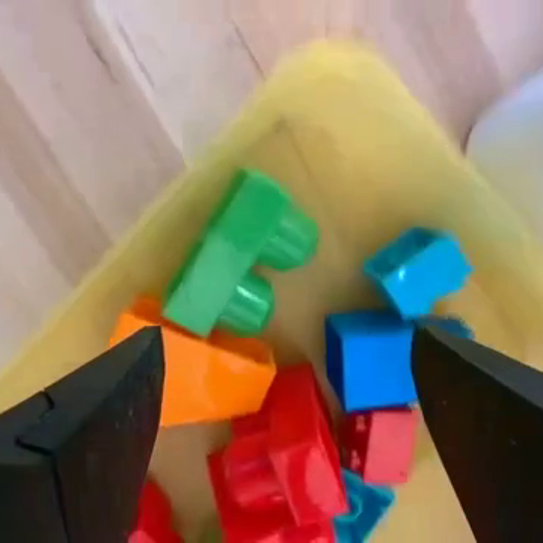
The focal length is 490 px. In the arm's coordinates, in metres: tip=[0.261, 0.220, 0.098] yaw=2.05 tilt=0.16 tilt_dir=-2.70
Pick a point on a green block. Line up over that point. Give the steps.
Green block: at (242, 258)
Spot straight below the gripper: (278, 272)
Gap right in the picture ~ -0.014 m
Gap up in the picture ~ 0.007 m
Picture right, in the arm's axes = (cos(yaw), sin(yaw)) = (cos(2.05), sin(2.05)) = (-0.461, 0.887)
Picture up, in the arm's axes = (-sin(yaw), cos(yaw)) = (-0.887, -0.461)
Move = gap right * picture right + gap up * picture up = -0.014 * (-0.461, 0.887) + 0.007 * (-0.887, -0.461) = (0.000, -0.016) m
Goal = tip + move = (0.261, 0.220) + (0.000, -0.016) = (0.261, 0.204) m
Length of the move = sqrt(0.000**2 + (-0.016)**2) = 0.016 m
Lined up before the move (within 0.02 m)? 0.016 < 0.02, so yes
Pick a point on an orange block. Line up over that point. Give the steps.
Orange block: at (202, 370)
Spot straight below the gripper: (278, 272)
Gap right in the picture ~ -0.029 m
Gap up in the picture ~ -0.036 m
Picture right, in the arm's axes = (cos(yaw), sin(yaw)) = (cos(2.05), sin(2.05)) = (-0.461, 0.887)
Picture up, in the arm's axes = (-sin(yaw), cos(yaw)) = (-0.887, -0.461)
Move = gap right * picture right + gap up * picture up = -0.029 * (-0.461, 0.887) + (-0.036) * (-0.887, -0.461) = (0.045, -0.009) m
Goal = tip + move = (0.261, 0.220) + (0.045, -0.009) = (0.306, 0.211) m
Length of the move = sqrt(0.045**2 + (-0.009)**2) = 0.046 m
Lined up before the move (within 0.02 m)? 0.046 >= 0.02, so no
